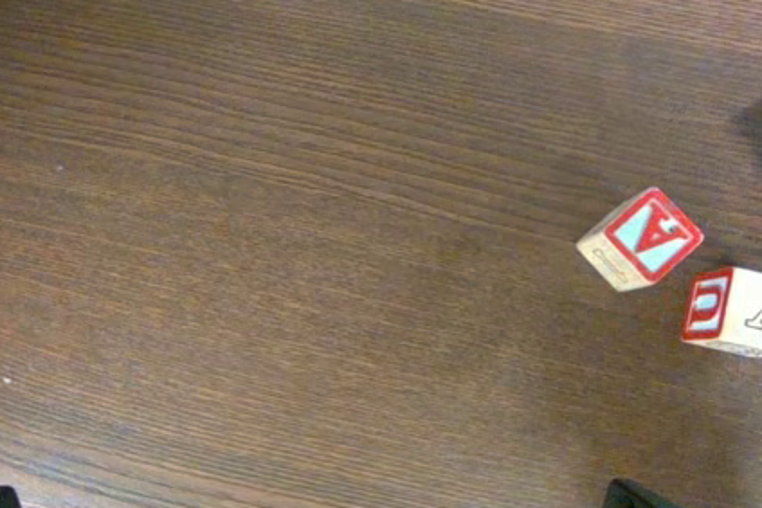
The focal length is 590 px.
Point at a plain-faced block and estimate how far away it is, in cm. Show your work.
Pixel: (750, 307)
Endpoints: (738, 354), (756, 273)
Size in the image = √((756 - 738)² + (354 - 273)²) = 83 px
Actual size ≈ 3.3 cm
Distance = focal length × actual size / size in the image = 590 × 3.3 / 83 = 23.5 cm
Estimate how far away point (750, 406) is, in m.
0.26
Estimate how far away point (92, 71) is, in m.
0.29
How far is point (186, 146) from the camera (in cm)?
28.7
